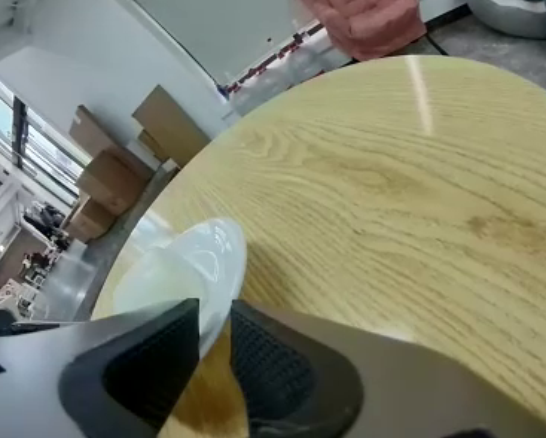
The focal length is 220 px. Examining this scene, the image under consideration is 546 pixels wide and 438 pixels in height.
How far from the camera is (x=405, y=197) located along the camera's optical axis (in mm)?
135

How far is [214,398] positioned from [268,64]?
1.938m

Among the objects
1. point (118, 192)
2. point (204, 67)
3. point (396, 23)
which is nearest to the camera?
point (396, 23)

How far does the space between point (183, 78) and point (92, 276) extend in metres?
2.079

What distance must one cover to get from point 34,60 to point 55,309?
3091mm

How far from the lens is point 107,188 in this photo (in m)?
1.973

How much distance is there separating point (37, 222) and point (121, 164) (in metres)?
4.323

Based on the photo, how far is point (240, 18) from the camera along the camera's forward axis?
1.375 m

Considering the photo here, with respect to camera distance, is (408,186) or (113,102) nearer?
(408,186)

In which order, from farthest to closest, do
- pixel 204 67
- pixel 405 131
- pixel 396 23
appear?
1. pixel 204 67
2. pixel 396 23
3. pixel 405 131

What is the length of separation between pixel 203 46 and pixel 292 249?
214.5cm

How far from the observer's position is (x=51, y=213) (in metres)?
3.834

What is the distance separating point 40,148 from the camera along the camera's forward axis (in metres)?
2.813

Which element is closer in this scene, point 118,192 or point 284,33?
point 284,33

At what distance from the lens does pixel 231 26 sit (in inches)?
56.16

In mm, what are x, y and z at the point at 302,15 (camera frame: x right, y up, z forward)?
(312, 1492, 1341)

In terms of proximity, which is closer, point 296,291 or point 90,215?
point 296,291

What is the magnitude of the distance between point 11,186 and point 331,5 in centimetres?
720.4

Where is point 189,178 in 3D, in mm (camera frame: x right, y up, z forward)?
(-137, 68, 351)

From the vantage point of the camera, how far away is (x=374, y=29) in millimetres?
934

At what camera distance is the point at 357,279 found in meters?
0.124

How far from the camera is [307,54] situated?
4.450ft

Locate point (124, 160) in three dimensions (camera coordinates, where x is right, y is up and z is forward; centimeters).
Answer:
(-169.3, 66.8, 215.7)
